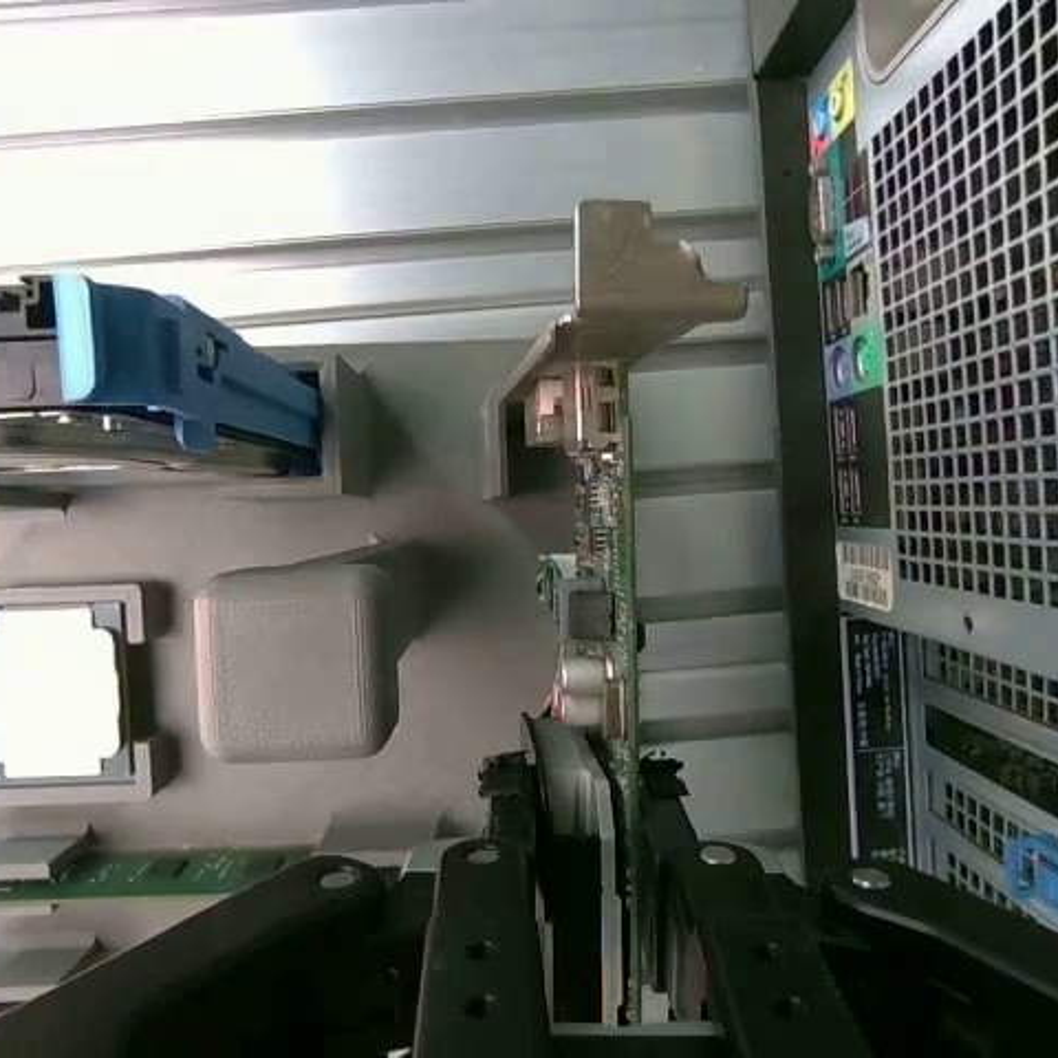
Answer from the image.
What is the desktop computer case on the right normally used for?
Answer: It houses and protects the internal parts of a computer.
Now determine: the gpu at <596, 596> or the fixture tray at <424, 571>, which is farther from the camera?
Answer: the fixture tray
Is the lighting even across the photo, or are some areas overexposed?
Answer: Some areas are overexposed
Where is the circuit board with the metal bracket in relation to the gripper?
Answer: Between the gripper's black fingers
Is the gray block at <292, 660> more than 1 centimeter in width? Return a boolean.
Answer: true
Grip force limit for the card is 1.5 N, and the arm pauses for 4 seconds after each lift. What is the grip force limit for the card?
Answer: 1.5 N
